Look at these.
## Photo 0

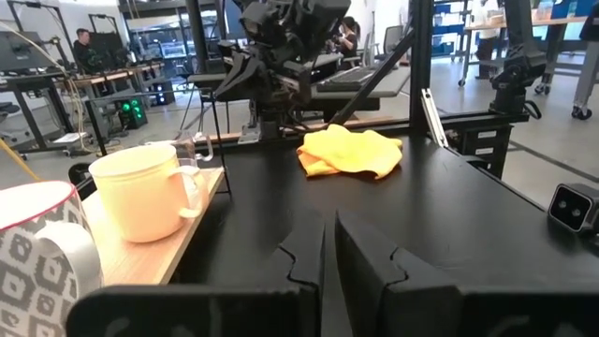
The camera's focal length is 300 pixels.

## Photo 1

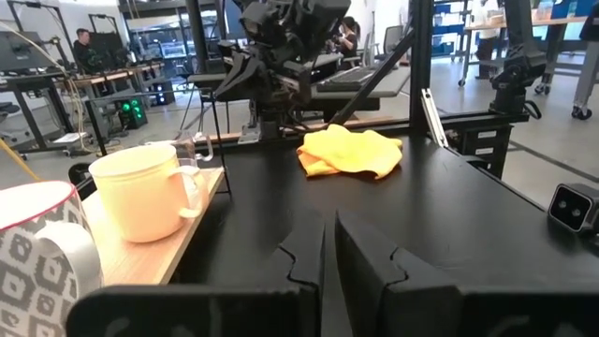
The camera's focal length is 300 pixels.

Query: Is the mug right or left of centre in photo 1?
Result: left
